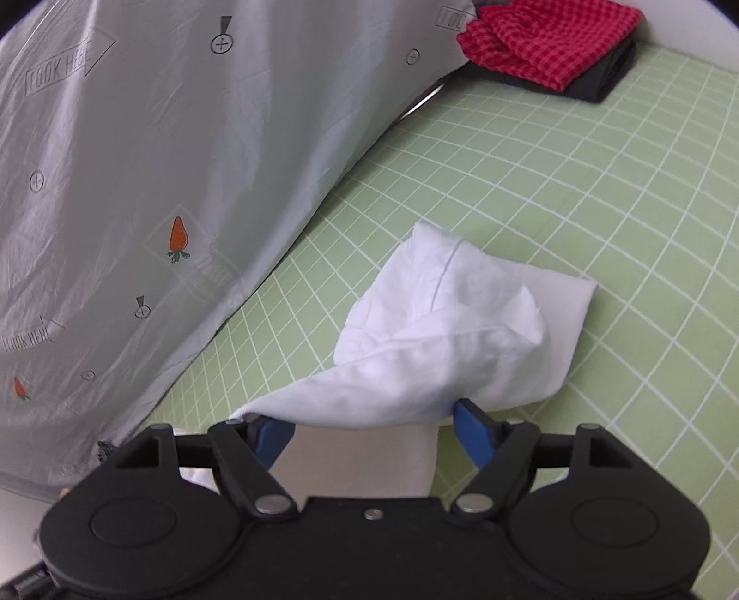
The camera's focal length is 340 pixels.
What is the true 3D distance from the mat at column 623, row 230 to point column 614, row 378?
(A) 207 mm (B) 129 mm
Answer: (B) 129 mm
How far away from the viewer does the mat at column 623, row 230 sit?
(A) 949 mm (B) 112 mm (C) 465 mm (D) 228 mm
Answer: (D) 228 mm
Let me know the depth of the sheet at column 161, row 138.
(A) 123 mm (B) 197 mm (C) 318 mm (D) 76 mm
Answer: (C) 318 mm
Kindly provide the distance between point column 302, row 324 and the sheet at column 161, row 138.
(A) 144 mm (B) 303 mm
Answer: (B) 303 mm
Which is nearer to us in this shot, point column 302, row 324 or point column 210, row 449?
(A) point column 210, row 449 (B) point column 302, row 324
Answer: (A) point column 210, row 449
